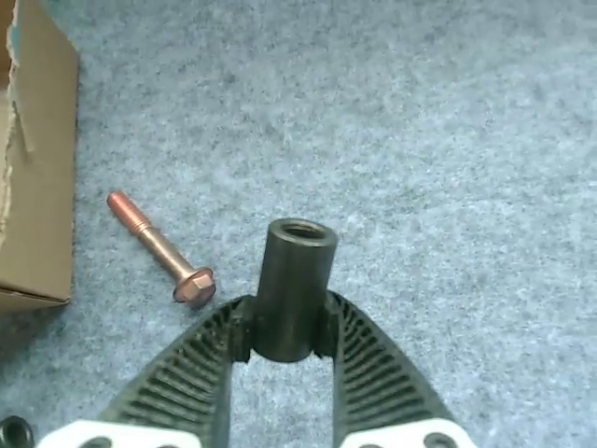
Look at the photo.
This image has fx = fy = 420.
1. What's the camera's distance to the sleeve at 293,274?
107 mm
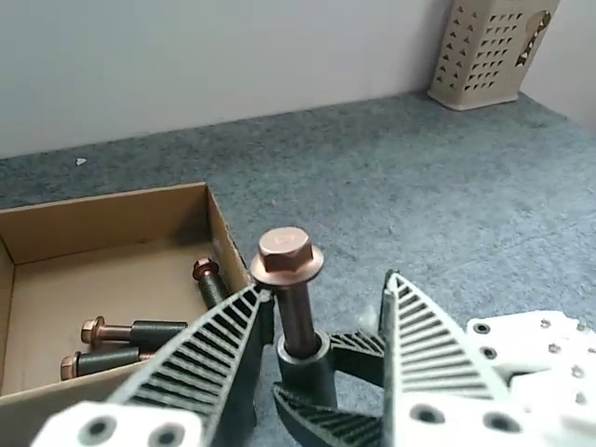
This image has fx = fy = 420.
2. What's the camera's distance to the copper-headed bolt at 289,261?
113 mm
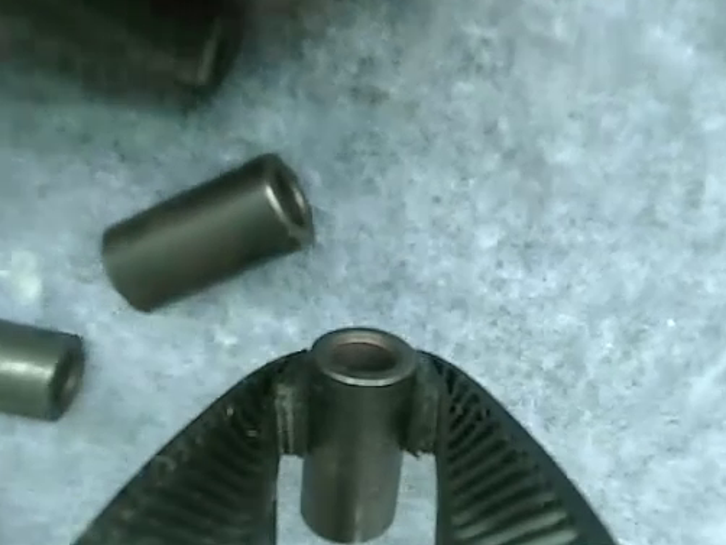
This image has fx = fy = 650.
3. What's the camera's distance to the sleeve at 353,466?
114 mm
